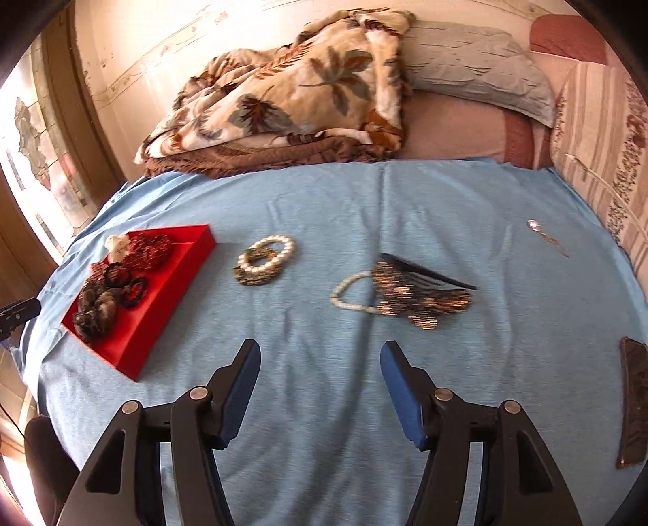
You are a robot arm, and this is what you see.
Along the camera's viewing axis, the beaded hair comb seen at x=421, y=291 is 8 inches out.
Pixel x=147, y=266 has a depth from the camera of 12 inches.
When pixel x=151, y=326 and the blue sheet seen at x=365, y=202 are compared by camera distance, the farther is the blue sheet seen at x=365, y=202.
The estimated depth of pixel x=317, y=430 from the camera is 6 inches.
